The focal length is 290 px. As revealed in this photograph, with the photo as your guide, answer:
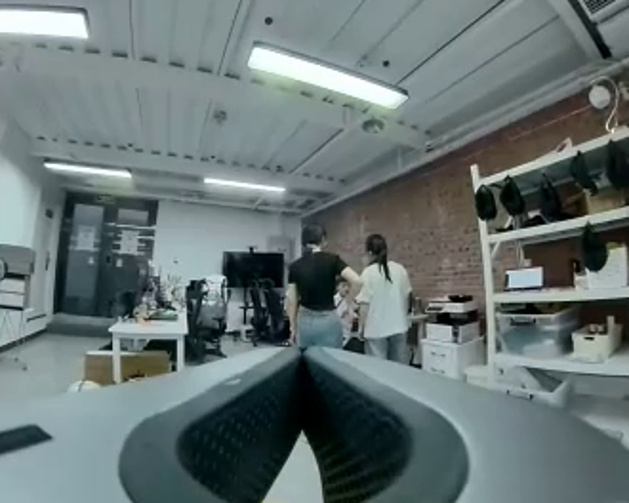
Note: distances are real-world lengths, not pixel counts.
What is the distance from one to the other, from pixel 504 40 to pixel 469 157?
1.233m

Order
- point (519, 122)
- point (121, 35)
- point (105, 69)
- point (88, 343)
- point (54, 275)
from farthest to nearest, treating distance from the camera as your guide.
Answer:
1. point (54, 275)
2. point (88, 343)
3. point (519, 122)
4. point (105, 69)
5. point (121, 35)

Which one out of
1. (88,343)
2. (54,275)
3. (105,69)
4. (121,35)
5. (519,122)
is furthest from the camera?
(54,275)

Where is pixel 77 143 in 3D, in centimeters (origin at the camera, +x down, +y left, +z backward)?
(-140.3, 334.8, -315.4)

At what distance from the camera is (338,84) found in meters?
1.763

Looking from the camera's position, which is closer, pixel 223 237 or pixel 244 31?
pixel 244 31

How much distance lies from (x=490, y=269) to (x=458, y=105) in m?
1.762

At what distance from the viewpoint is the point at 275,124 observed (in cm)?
303.6

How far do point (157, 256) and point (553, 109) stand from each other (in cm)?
582.5

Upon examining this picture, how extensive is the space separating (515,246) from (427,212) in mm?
1136

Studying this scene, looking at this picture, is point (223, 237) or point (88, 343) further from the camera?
point (223, 237)

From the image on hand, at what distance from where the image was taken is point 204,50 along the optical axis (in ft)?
5.979

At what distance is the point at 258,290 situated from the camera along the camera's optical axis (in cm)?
510.0

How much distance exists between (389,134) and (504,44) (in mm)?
1462

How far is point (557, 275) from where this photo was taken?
1917 millimetres

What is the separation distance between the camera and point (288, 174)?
4.523 m

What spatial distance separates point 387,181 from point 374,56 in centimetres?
203.8

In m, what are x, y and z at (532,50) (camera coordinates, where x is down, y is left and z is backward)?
(-1.547, -1.798, -1.657)

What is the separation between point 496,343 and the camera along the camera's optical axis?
1900 millimetres

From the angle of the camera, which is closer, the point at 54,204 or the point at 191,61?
the point at 191,61

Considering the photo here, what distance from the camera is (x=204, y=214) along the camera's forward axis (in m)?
5.140

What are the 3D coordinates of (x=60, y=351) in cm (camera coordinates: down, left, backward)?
(149.7, 342.4, -313.8)

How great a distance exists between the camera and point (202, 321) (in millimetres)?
3732
